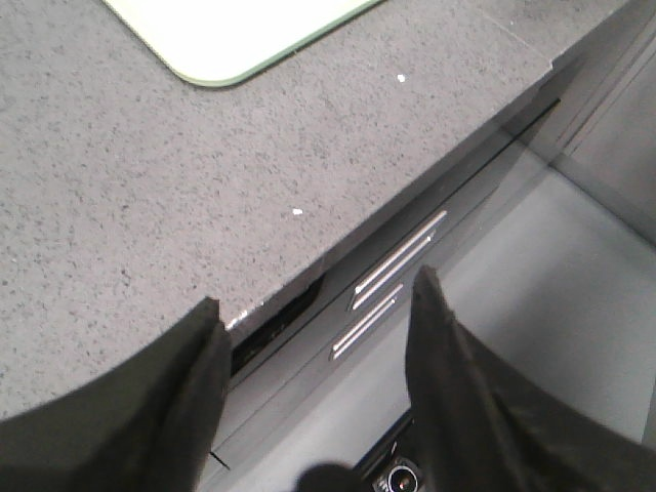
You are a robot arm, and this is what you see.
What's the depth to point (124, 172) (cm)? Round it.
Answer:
31 cm.
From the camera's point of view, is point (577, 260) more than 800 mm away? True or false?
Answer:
True.
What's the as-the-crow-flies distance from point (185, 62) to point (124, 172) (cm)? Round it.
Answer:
9 cm.
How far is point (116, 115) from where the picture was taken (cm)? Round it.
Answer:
33 cm.
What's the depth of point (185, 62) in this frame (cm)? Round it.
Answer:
35 cm.
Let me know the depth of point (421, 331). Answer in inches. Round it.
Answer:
5 in.
